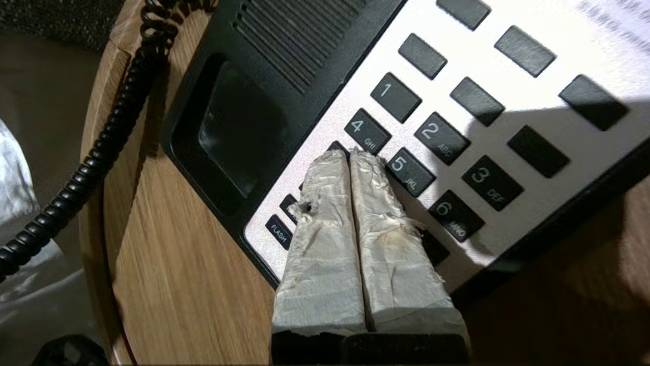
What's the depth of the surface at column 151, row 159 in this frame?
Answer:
8.8 inches
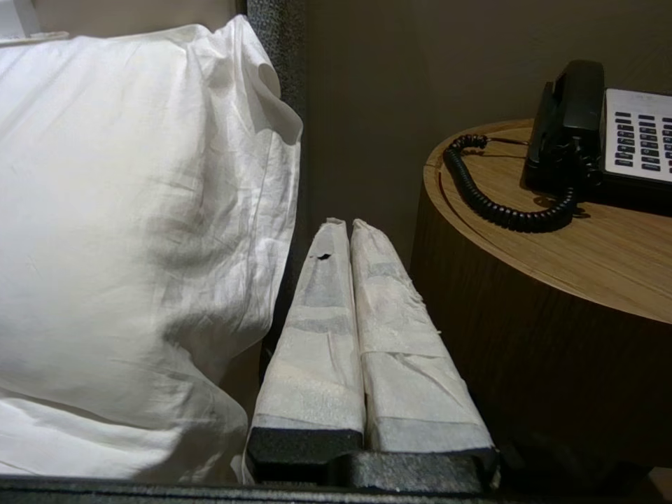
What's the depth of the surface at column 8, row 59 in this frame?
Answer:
16.4 inches
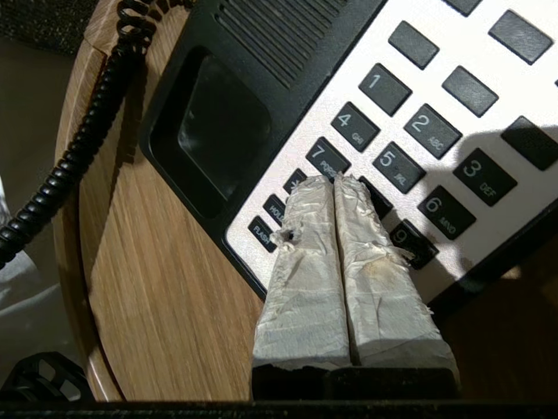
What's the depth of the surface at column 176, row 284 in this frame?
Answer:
8.7 inches
